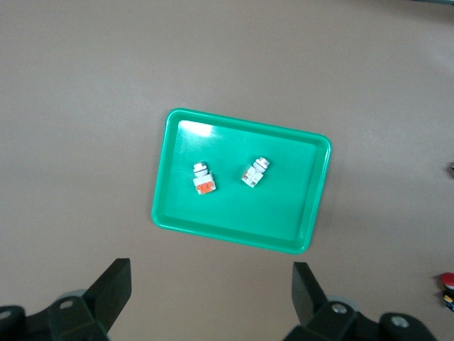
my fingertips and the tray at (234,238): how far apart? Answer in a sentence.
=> I estimate 0.422m.
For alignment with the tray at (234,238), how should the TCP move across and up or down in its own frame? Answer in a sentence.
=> Shift 0.021m to the right and 0.110m down.
